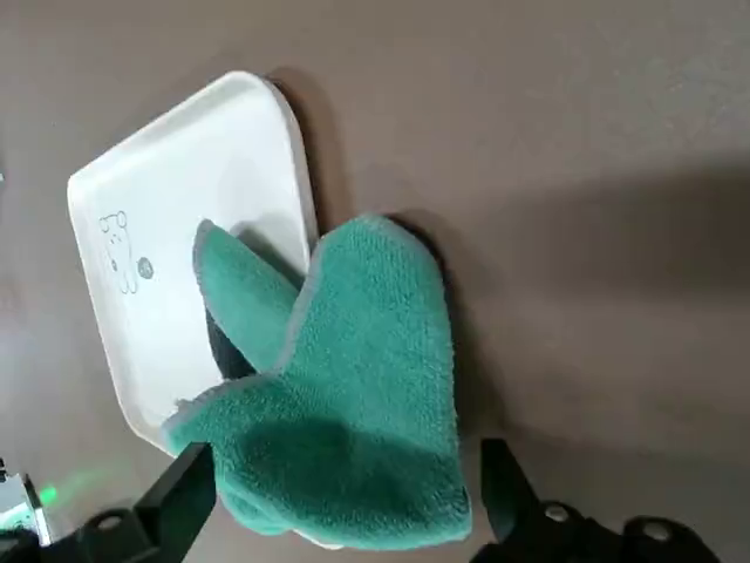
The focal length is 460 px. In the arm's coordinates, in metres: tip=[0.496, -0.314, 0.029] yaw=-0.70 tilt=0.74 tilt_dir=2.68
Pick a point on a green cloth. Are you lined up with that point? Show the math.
Green cloth: pixel (335, 387)
Spot straight below the gripper: (351, 442)
Gap right in the picture ~ -0.008 m
Gap up in the picture ~ 0.018 m
Picture right, in the arm's axes = (cos(yaw), sin(yaw)) = (cos(-0.70), sin(-0.70)) = (0.765, -0.644)
Picture up, in the arm's axes = (-sin(yaw), cos(yaw)) = (0.644, 0.765)
Move = gap right * picture right + gap up * picture up = -0.008 * (0.765, -0.644) + 0.018 * (0.644, 0.765) = (0.005, 0.019) m
Target = tip + move = (0.496, -0.314) + (0.005, 0.019) = (0.501, -0.295) m
Length of the move = sqrt(0.005**2 + 0.019**2) = 0.01965 m
Lined up (within 0.02 m)? 0.01965 < 0.02, so yes
